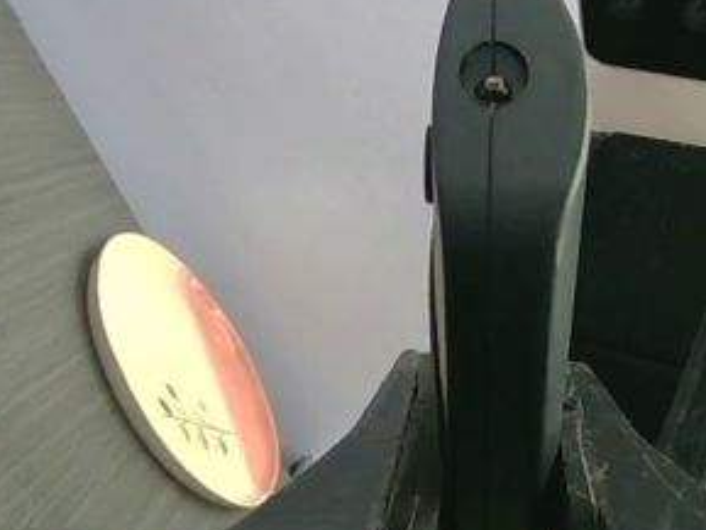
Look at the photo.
the depth at the remote near [506, 206]? Reply in plain English.

Estimated at 0.082 metres.

For the round pinkish plate near [181, 377] and the point at [519, 445], how much farther from the camera is the first? Reply in plain English.

I'd say 0.591 metres.

Judging from the image, how far is the point at [230, 445] from the remote near [506, 206]? Reply in plain English.

Close to 0.637 metres.

What's the 3D distance the round pinkish plate near [181, 377] to the point at [440, 477]? Reply in plain English.

I'd say 0.604 metres.

How much distance separates the camera from the point at [440, 477]? Reply in plain English.

0.098 metres from the camera.

